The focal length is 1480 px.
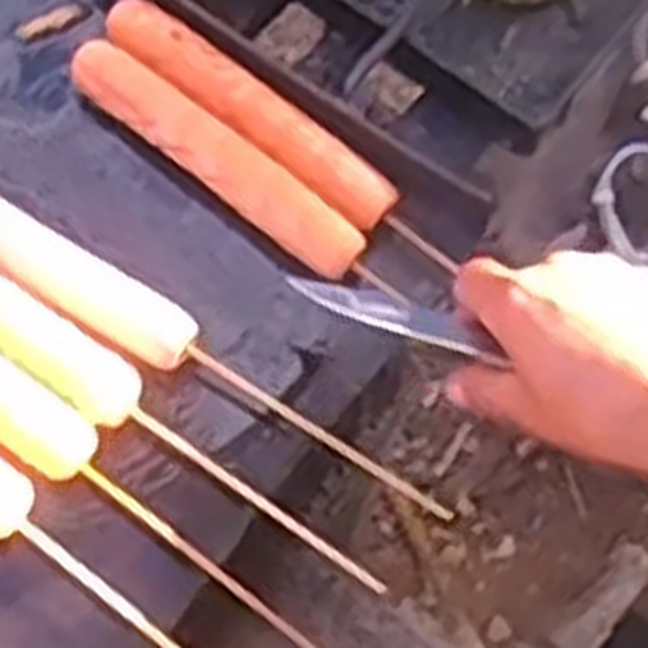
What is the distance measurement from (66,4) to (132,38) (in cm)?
5.1

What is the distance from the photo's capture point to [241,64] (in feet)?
2.196

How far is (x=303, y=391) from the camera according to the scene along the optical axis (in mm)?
675

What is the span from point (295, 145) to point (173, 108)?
0.194 ft

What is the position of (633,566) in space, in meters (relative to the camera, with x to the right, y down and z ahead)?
(0.154, 0.120, 0.755)

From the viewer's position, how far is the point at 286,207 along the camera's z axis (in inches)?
25.83

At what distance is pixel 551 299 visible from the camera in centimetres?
55.6

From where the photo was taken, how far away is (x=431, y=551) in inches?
51.50

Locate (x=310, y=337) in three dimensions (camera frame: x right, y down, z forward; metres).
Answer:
(-0.006, 0.006, 0.675)

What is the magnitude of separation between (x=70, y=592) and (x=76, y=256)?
143 millimetres

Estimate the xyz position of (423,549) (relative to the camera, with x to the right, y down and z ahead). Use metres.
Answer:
(0.086, 0.195, 1.310)

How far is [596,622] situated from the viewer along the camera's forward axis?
719 mm

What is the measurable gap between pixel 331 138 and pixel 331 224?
0.127ft

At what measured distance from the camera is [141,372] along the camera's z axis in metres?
0.630

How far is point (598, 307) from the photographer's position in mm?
550

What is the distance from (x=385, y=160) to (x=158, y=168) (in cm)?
11.0

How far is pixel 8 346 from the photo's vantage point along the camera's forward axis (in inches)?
24.36

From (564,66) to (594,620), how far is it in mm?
267
